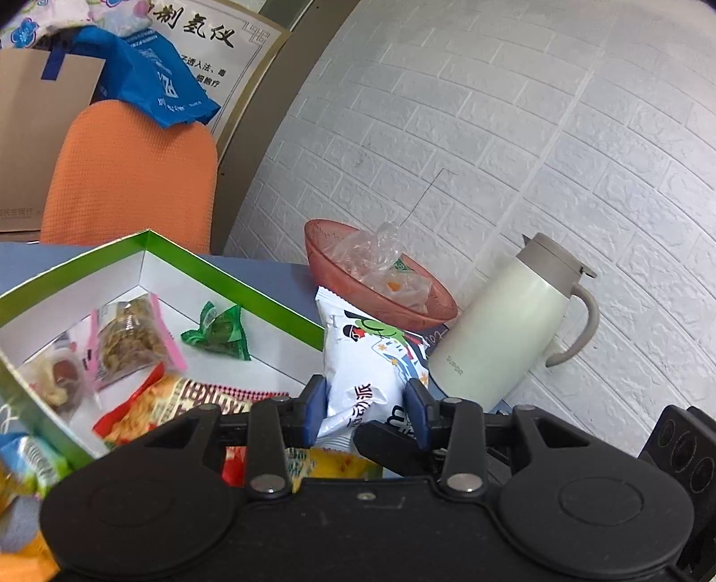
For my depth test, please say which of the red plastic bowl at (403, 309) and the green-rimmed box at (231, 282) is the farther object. The red plastic bowl is further away.
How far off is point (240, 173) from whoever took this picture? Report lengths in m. Estimated at 0.933 meters.
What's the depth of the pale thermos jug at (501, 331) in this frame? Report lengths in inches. Roughly 15.5 inches.
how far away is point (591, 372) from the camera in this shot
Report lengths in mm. Around 419 millimeters.
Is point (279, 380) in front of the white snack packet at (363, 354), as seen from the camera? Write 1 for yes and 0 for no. 0
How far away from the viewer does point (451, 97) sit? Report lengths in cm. Its depth is about 55.1 centimeters.
